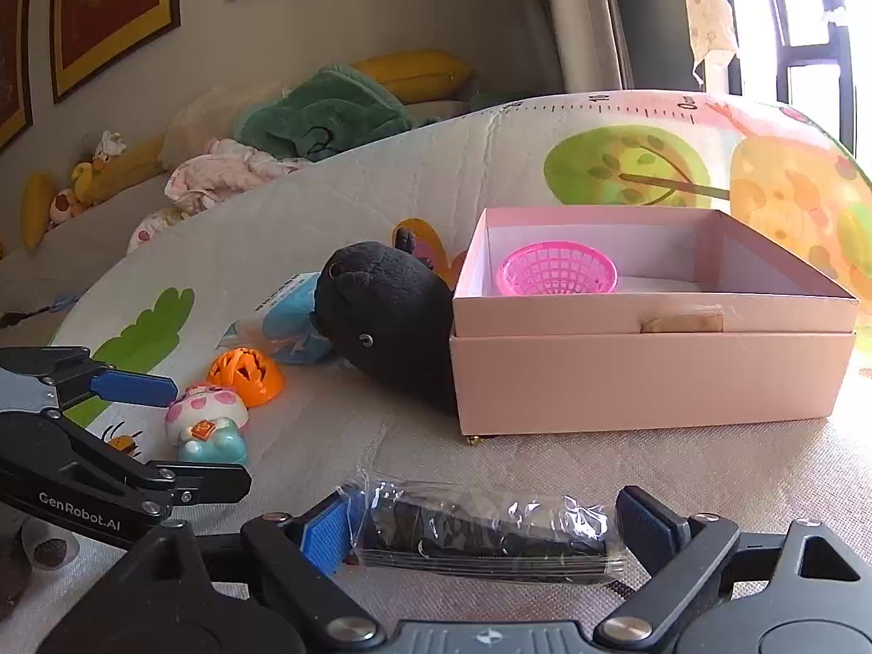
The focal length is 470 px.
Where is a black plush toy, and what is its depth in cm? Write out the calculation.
Pixel: (383, 310)
Opposite edges: (372, 378), (423, 263)
Span in the image = √((423 − 372)² + (378 − 263)²) = 126 px
Actual span ≈ 6.8 cm
Distance = focal length × actual span / span in the image = 470 × 6.8 / 126 = 25.4 cm
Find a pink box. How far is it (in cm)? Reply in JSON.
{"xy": [540, 363], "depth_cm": 19.8}
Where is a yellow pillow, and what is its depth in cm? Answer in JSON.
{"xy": [425, 75], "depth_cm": 88.9}
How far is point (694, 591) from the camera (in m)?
0.065
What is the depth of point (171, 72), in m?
0.972
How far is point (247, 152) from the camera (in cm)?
78.6
